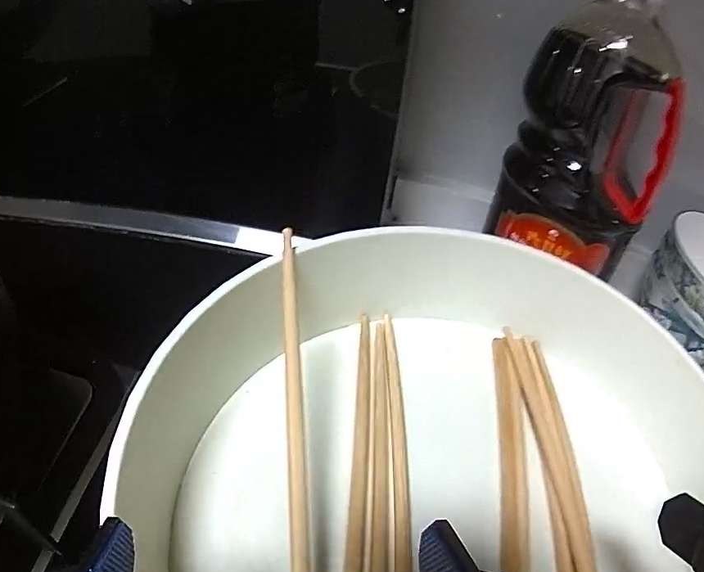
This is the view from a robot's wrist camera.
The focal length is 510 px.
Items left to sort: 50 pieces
> What is the true 3D distance from the big white bowl at pixel (685, 389) to the soy sauce bottle at pixel (588, 151)?
13.8 centimeters
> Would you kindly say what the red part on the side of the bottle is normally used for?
Holding and lifting the bottle
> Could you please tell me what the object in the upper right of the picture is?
A bottle of dark liquid
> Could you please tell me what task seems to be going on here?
The gripper seems to be sorting or picking up thin wooden sticks in a round white container.
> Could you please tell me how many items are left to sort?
50 pieces
> Find the depth of the big white bowl at pixel (685, 389).
22.4 centimeters
